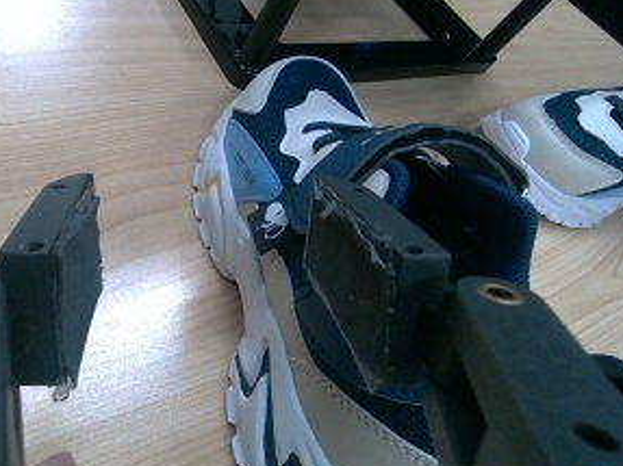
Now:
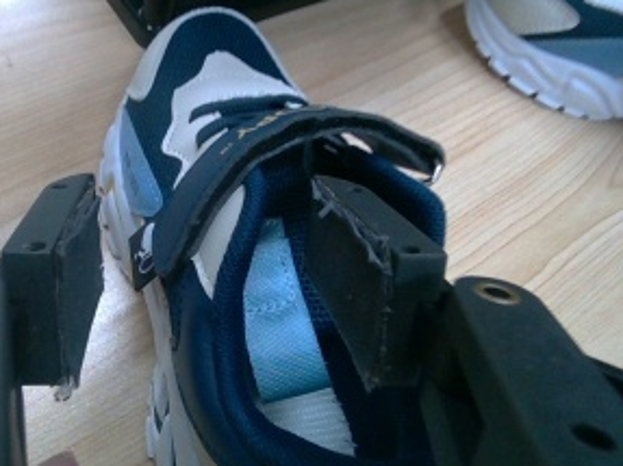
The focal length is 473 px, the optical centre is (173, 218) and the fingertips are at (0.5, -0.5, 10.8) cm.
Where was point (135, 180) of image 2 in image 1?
[250, 173]
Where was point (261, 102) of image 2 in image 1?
[361, 128]
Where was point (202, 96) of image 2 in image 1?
[312, 117]
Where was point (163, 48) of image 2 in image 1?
[274, 78]
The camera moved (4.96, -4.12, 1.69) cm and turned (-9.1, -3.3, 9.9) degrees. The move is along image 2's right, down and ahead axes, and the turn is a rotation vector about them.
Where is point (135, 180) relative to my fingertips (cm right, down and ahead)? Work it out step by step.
Same point in image 1: (250, 173)
Lens distortion: small
Without the rotation = (250, 173) rotated by (9.1, 3.3, -9.9) degrees = (265, 79)
Disparity in x = 265 - 135 = 130 px
Pixels from centre = 265 - 173 = 92 px
Depth = (focal length × move right - pixels from centre × move ahead) / disparity = (473 × 4.96 - 92 × 1.69) / 130 = (2346.08 - 155.48) / 130 = 2190.6 / 130 = 16.9 cm
Right of the camera = (x - centre x) × depth / focal length = (135 - 173) × 16.9 / 473 = -1.4 cm
Down from the camera = (y - centre y) × depth / focal length = (180 - 218) × 16.9 / 473 = -1.4 cm
From the fingertips = (right, down, depth) - fingertips = (-1.4, -1.4, 16.9) - (0.5, -0.5, 10.8) = (-1.9, -0.9, 6.1) cm
Would the fingertips close on that exact spot? no
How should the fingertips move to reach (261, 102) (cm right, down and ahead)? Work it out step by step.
Same point in image 1: (361, 128)
Lens distortion: small
Without the rotation = (361, 128) rotated by (9.1, 3.3, -9.9) degrees = (377, 7)
Disparity in x = 377 - 261 = 116 px
Pixels from centre = 377 - 173 = 204 px
Depth = (focal length × move right - pixels from centre × move ahead) / disparity = (473 × 4.96 - 204 × 1.69) / 116 = (2346.08 - 344.76) / 116 = 2001.32 / 116 = 17.3 cm
Right of the camera = (x - centre x) × depth / focal length = (261 - 173) × 17.3 / 473 = 3.2 cm
Down from the camera = (y - centre y) × depth / focal length = (102 - 218) × 17.3 / 473 = -4.2 cm
From the fingertips = (right, down, depth) - fingertips = (3.2, -4.2, 17.3) - (0.5, -0.5, 10.8) = (2.7, -3.7, 6.5) cm
Would the fingertips close on that exact spot? no
